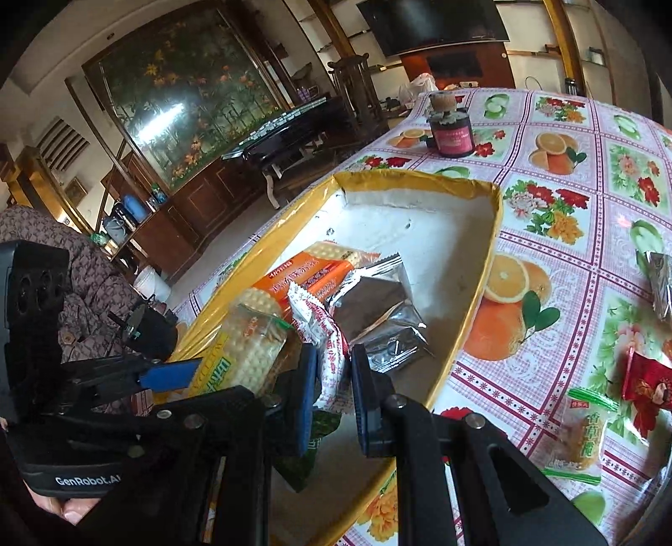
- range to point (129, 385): 118 millimetres
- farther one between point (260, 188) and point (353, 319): point (260, 188)
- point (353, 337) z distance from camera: 150 millimetres
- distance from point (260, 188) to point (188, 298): 2746 millimetres
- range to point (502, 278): 157 millimetres
